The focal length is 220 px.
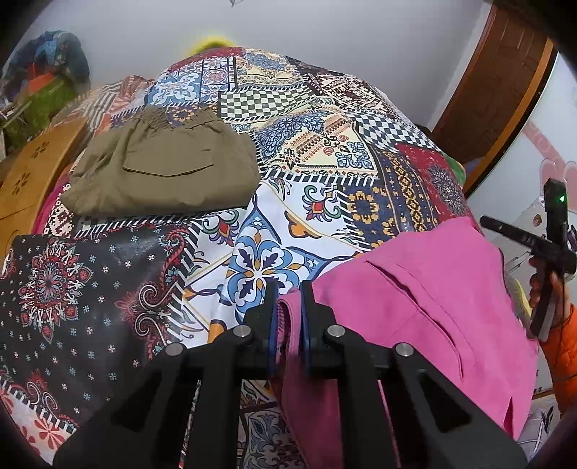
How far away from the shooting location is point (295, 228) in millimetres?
212

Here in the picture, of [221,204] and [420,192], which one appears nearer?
[221,204]

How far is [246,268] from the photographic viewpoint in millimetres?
169

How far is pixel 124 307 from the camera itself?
0.410ft

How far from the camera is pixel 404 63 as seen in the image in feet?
3.98

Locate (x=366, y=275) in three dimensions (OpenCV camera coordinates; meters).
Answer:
(0.048, 0.027, 0.130)

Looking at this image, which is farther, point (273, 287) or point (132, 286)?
point (132, 286)

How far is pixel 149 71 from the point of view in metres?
0.89

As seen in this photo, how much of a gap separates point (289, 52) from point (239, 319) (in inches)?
60.77

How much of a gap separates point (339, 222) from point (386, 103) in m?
0.43

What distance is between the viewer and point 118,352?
10.7 centimetres

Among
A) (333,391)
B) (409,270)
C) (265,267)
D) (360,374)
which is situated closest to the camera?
(360,374)

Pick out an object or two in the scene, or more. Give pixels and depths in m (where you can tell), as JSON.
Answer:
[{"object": "wooden headboard", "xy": [25, 180]}, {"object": "patterned bedspread", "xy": [296, 152], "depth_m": 0.249}]

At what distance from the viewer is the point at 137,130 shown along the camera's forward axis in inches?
9.30

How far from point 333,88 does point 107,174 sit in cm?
47.0

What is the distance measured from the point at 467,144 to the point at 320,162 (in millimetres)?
2059

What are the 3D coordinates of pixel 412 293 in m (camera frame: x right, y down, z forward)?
(0.073, 0.036, 0.114)

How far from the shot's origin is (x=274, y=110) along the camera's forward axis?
406 mm
